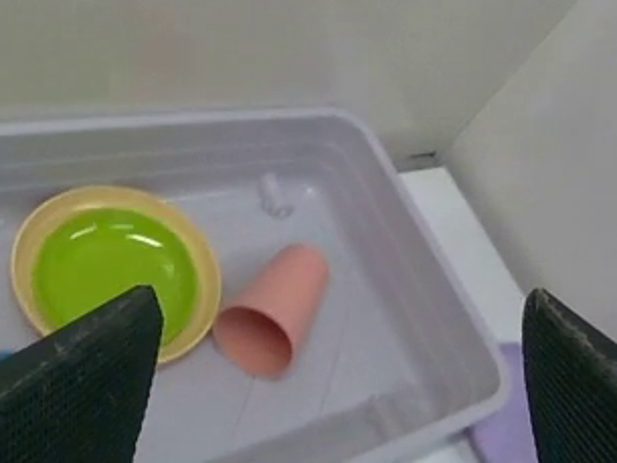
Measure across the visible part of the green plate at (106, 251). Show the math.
True size ≈ 15.4 cm
Opposite edges: (37, 259), (196, 286)
Size in pixels = √((196 − 37)² + (286 − 259)²) = 161 px
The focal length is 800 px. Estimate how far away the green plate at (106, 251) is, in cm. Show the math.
Distance = focal length × true size / size in pixels = 800 × 15.4 / 161 = 76.5 cm
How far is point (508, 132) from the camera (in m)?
1.10
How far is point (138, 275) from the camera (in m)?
0.79
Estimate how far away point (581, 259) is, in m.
1.03
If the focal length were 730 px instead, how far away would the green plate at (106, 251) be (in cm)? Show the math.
Distance = focal length × true size / size in pixels = 730 × 15.4 / 161 = 69.8 cm
